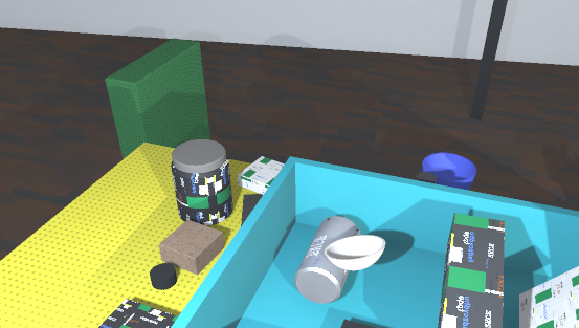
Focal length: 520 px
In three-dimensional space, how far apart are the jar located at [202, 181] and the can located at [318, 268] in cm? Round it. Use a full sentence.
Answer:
The Euclidean distance from the jar located at [202, 181] to the can located at [318, 268] measures 24 centimetres.
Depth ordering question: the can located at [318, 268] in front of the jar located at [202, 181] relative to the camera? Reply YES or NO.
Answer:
YES
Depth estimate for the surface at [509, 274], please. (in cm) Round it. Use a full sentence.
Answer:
From where the picture was taken, the surface at [509, 274] is about 76 centimetres away.
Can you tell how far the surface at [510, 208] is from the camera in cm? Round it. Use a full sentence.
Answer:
The depth at the surface at [510, 208] is 72 centimetres.
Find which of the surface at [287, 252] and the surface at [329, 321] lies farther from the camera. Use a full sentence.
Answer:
Of the surface at [287, 252] and the surface at [329, 321], the more distant from the viewpoint is the surface at [287, 252].
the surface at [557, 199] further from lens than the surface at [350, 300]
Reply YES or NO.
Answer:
YES
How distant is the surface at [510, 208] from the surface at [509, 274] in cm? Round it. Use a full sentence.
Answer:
The direct distance between the surface at [509, 274] and the surface at [510, 208] works out to 11 centimetres.
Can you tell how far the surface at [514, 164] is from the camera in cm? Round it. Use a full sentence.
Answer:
The estimated depth of the surface at [514, 164] from the camera is 253 centimetres.
